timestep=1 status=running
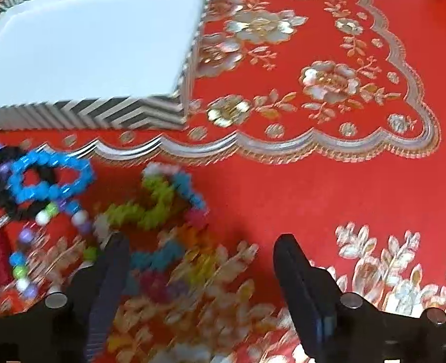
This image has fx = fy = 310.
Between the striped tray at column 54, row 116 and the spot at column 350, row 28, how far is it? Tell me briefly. Best guess: 267 millimetres.
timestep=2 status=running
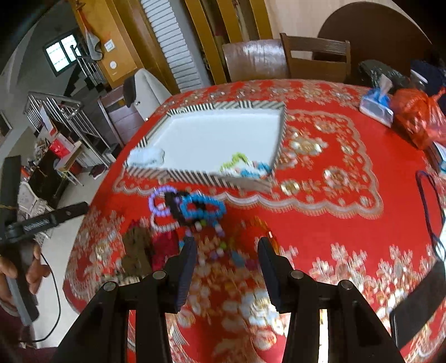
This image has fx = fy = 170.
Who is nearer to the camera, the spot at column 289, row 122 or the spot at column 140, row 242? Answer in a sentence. The closer one is the spot at column 140, row 242.
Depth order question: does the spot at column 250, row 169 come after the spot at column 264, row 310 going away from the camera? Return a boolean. True
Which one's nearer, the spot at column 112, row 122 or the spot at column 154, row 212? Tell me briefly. The spot at column 154, row 212, I think.
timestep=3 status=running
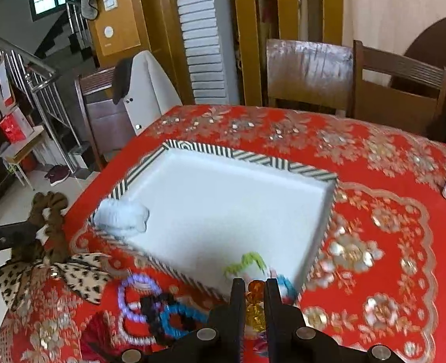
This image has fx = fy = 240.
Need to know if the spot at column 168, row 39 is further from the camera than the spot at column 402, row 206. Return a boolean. True
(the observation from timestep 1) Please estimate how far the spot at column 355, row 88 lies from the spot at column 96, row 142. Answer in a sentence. It comes to 199 millimetres.
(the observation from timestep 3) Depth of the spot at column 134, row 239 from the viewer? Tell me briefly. 340 millimetres or so.
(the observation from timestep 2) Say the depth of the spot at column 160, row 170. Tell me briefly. 293 millimetres, roughly.
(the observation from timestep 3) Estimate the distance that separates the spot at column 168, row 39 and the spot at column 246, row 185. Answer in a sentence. My estimate is 971 millimetres.
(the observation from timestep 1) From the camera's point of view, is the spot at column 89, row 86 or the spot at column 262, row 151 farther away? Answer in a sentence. I'd go with the spot at column 89, row 86.
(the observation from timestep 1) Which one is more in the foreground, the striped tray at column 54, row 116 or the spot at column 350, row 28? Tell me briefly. Should be the striped tray at column 54, row 116.
